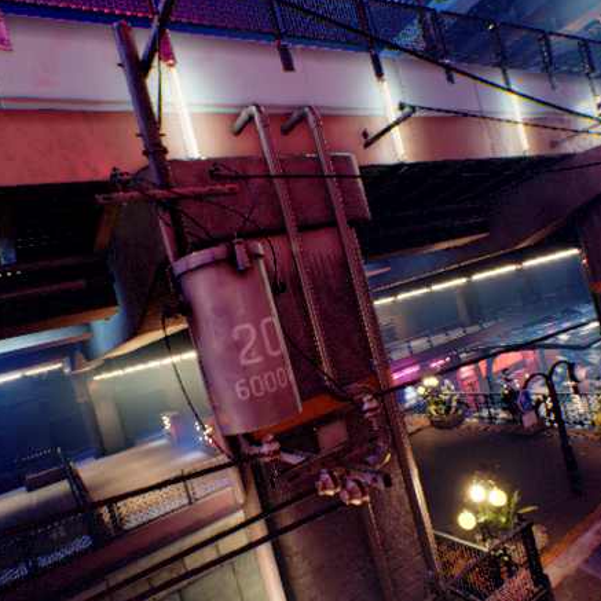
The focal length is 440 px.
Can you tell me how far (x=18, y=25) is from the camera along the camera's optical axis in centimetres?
671

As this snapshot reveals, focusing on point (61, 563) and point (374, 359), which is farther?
point (61, 563)

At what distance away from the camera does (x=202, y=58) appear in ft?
27.2

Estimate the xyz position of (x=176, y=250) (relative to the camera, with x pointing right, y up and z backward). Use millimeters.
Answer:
(-1313, 503, -4649)

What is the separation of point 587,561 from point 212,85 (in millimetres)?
11800

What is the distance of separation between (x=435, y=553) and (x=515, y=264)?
13.2 metres

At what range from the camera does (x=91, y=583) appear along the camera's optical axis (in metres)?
12.6

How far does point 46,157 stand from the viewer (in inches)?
259

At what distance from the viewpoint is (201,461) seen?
79.0ft

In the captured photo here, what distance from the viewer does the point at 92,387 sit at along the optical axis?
32760mm

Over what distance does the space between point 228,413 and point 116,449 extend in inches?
1331

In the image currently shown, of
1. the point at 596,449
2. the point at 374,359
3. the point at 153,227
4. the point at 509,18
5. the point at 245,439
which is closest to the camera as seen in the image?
the point at 245,439

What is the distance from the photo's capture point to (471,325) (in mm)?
57720

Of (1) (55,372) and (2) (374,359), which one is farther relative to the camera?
(1) (55,372)

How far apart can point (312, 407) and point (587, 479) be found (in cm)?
958

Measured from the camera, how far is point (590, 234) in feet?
50.2

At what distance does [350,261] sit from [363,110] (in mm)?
4209

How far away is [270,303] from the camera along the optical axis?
3995 mm

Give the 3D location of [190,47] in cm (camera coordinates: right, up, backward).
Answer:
(-198, 446, -818)

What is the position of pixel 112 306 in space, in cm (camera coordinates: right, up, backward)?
(-432, -16, -989)

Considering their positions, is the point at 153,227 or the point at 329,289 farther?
the point at 329,289

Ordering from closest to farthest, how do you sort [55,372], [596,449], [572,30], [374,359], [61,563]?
[374,359] → [61,563] → [596,449] → [572,30] → [55,372]

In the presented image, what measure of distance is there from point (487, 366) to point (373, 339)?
3715 centimetres
